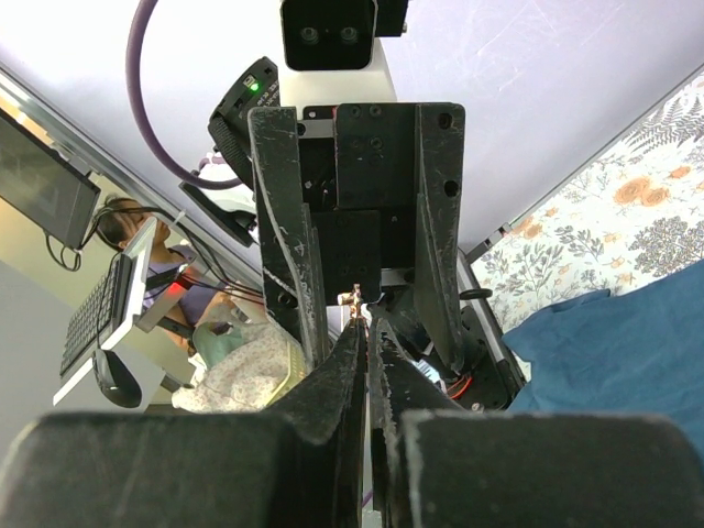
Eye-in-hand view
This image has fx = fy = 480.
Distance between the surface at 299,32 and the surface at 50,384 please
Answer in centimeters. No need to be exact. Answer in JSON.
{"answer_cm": 233}
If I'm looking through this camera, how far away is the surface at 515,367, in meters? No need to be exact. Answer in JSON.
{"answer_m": 0.53}
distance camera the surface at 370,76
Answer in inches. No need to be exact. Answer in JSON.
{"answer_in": 9}
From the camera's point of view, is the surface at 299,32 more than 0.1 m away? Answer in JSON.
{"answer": true}
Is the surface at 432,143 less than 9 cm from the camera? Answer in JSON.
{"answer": false}
